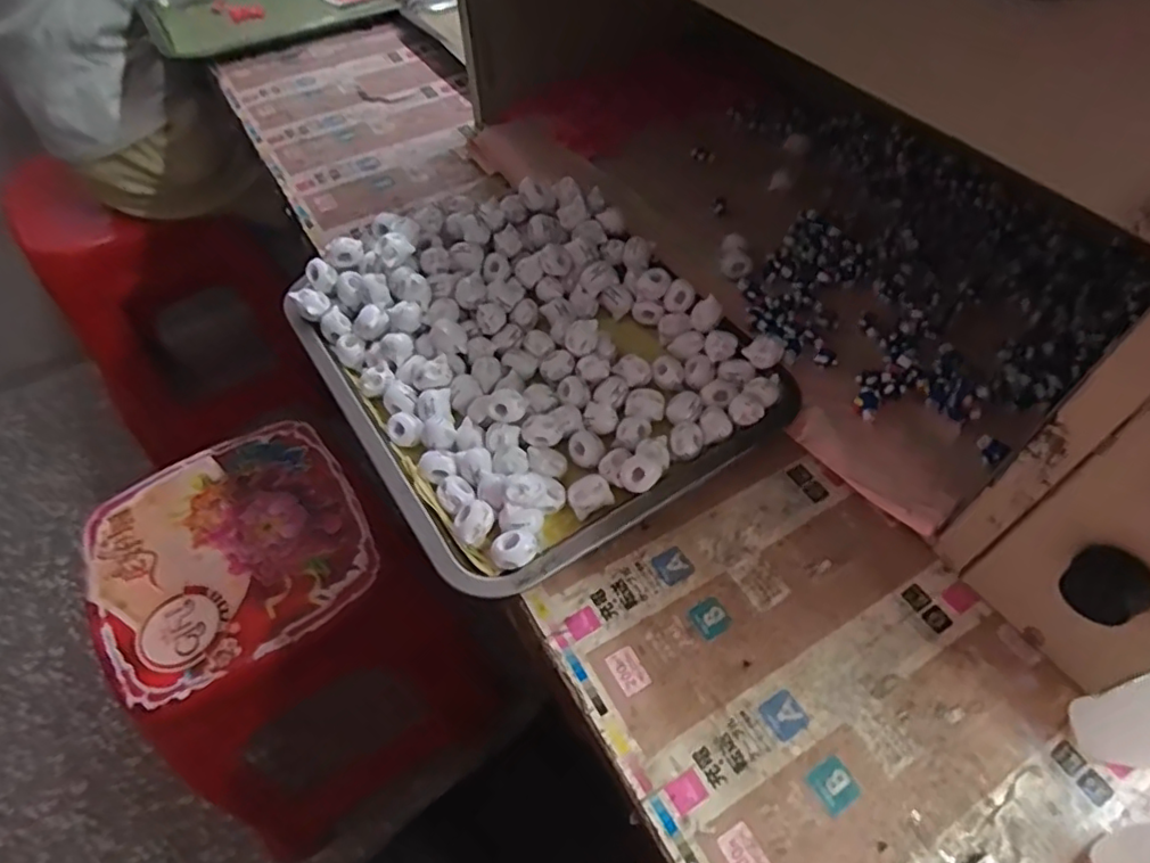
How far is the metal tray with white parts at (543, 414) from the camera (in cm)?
44.5
